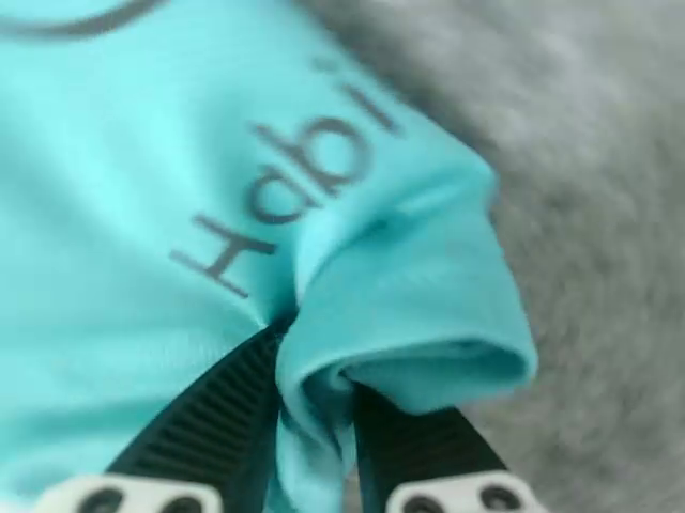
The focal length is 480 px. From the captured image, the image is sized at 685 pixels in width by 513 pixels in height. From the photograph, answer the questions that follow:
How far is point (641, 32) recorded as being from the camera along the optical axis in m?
0.08

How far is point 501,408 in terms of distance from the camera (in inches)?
5.08

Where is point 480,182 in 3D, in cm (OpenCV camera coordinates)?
(2.5, -1.5, 9.4)

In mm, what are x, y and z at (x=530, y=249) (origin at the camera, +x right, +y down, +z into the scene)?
(39, -2, 105)

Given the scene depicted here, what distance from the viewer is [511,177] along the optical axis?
98 millimetres

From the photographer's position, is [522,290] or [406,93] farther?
[522,290]

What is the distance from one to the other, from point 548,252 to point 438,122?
3.9 centimetres

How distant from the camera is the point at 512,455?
0.14 metres

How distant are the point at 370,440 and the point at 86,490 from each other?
0.05 meters

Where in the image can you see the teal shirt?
(215, 192)

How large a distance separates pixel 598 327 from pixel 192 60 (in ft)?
0.34

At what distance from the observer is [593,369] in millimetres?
120

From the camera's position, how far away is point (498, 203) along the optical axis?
9.9cm

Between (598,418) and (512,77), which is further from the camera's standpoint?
(598,418)

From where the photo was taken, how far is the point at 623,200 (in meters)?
0.10

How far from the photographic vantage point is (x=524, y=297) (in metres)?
0.11

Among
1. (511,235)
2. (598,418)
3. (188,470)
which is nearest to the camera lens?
(188,470)

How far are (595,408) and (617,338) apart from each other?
23mm
